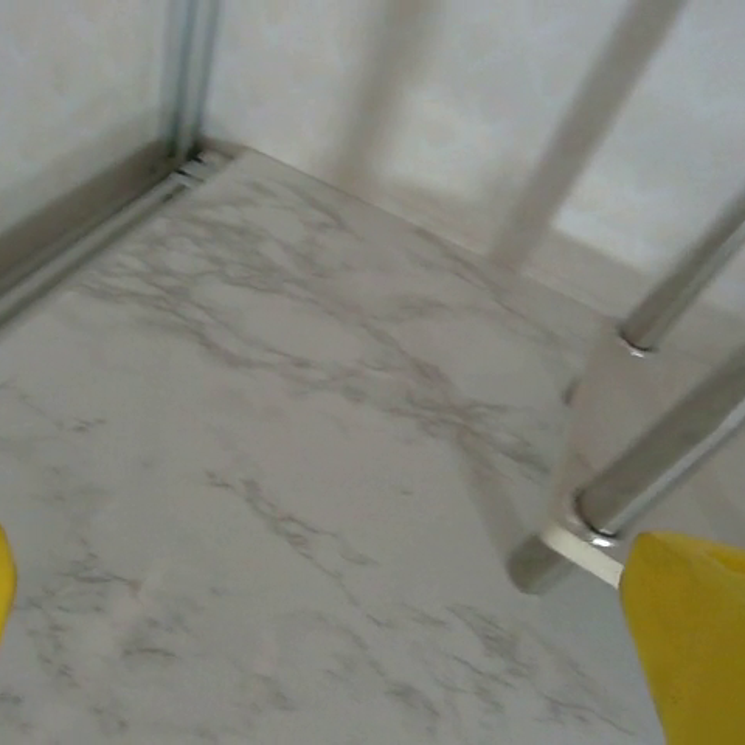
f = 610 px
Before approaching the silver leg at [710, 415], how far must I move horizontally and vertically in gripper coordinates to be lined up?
Move 14.3 centimetres right and 5.1 centimetres down.
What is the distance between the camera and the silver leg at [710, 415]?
It's roughly 22.2 centimetres from the lens.
